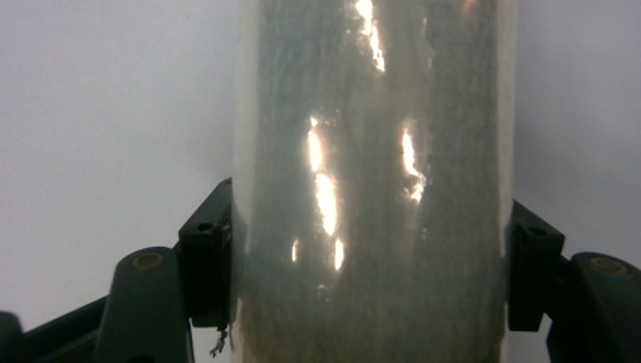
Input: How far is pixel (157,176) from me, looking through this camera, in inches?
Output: Looks like 5 in.
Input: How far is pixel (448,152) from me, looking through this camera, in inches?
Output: Looks like 2 in.
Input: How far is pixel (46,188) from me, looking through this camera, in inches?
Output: Looks like 5 in.
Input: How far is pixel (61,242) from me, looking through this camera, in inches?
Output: Looks like 5 in.
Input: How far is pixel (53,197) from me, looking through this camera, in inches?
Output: Looks like 5 in.
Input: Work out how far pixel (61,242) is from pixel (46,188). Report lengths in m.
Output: I get 0.02 m.
